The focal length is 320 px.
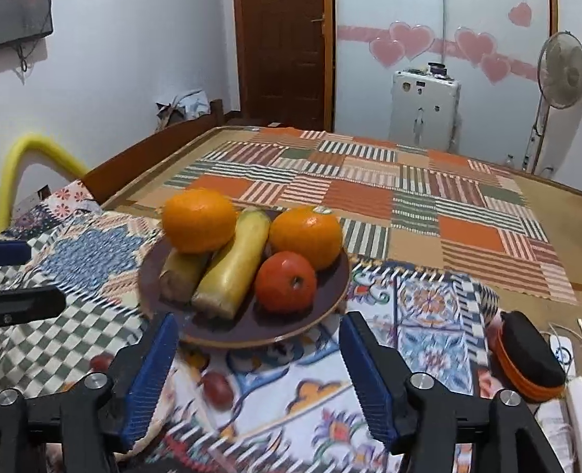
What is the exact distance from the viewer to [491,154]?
1793 mm

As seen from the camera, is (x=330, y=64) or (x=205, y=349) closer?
(x=205, y=349)

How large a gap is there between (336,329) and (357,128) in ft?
6.572

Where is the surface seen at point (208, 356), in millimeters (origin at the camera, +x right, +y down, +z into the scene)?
(-62, 92, 227)

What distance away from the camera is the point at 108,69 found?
131.5 cm

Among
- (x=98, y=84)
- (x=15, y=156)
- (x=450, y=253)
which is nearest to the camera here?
(x=450, y=253)

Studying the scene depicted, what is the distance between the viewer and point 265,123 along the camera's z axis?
9.034ft

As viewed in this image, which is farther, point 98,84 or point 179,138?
point 98,84

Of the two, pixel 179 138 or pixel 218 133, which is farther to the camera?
pixel 218 133

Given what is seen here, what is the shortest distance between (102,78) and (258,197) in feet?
4.020

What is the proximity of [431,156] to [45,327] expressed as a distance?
1271 millimetres

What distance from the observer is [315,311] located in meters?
0.242

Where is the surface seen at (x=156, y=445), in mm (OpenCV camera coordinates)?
(-82, 135, 159)

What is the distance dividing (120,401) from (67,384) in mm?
194

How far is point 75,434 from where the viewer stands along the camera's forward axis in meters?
0.048

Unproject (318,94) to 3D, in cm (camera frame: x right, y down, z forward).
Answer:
(25.7, -119.1, 252.0)

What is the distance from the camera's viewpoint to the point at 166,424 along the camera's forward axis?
0.174 meters

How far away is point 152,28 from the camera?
1.545 metres

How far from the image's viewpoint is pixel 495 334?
396 mm

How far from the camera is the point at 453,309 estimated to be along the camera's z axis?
26.9 centimetres

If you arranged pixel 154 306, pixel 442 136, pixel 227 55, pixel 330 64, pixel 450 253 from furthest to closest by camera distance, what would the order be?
pixel 227 55 > pixel 330 64 > pixel 442 136 > pixel 450 253 > pixel 154 306

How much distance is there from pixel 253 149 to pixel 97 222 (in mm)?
802

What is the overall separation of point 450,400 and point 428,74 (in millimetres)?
1825
